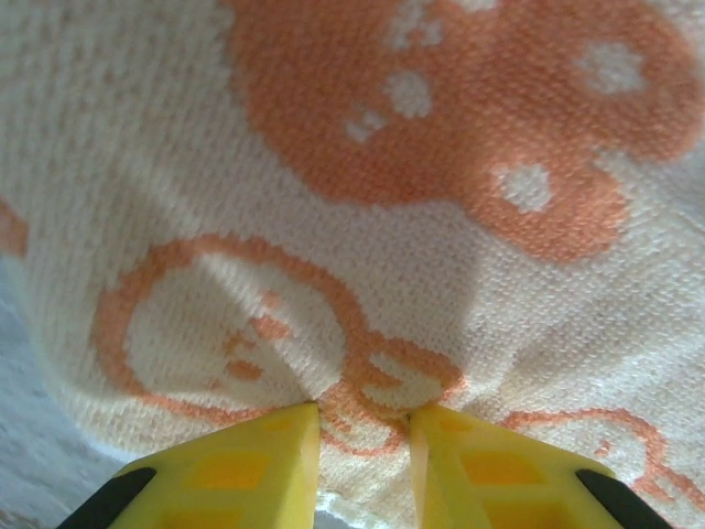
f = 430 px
The three-part move needed to put the fingertips on the towel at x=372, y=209 is 0.1 centimeters right, 4.5 centimeters up and 1.1 centimeters forward.
